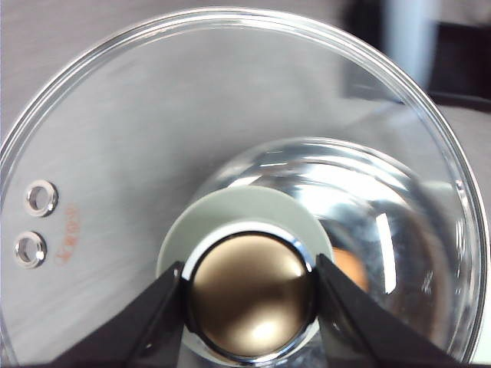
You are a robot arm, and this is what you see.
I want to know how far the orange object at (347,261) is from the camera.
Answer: Depth: 0.273m.
